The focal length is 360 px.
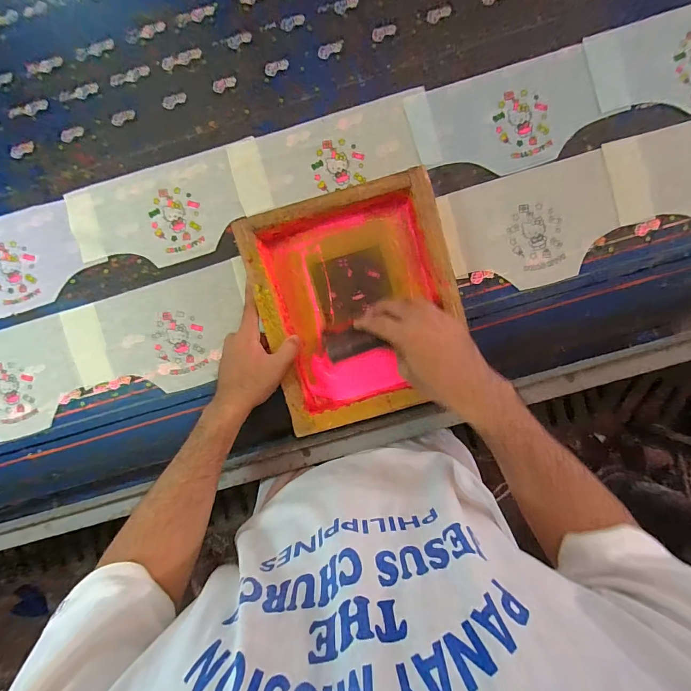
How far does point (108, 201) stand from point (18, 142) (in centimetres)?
15.6

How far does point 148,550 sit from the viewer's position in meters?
0.349

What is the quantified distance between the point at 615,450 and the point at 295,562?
1643 millimetres

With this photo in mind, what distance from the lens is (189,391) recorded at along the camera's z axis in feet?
1.675

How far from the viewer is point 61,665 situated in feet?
0.848

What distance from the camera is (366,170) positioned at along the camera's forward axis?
1.620 ft

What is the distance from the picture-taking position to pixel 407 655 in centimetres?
19.8

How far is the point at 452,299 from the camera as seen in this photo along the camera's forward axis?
0.447 metres

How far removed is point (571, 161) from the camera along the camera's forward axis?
481 millimetres

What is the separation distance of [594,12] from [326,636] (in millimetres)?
768

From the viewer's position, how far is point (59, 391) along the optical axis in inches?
20.20

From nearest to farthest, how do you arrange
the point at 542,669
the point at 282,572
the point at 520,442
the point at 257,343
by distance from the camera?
the point at 542,669, the point at 282,572, the point at 520,442, the point at 257,343

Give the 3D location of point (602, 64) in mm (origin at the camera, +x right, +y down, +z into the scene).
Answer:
(349, -381, 487)

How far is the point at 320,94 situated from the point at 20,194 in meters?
0.454

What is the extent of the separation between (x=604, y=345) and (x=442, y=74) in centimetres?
44.0

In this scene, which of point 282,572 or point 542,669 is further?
point 282,572

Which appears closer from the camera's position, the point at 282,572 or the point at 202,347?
the point at 282,572

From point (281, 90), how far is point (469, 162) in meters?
0.282

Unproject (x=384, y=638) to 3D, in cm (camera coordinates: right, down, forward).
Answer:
(2.3, 17.1, 20.9)

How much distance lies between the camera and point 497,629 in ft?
0.648

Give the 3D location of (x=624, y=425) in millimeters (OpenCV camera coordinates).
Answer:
(1130, 323, 1451)

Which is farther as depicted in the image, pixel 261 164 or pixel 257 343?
pixel 261 164

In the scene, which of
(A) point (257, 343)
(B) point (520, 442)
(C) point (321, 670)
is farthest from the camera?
(A) point (257, 343)
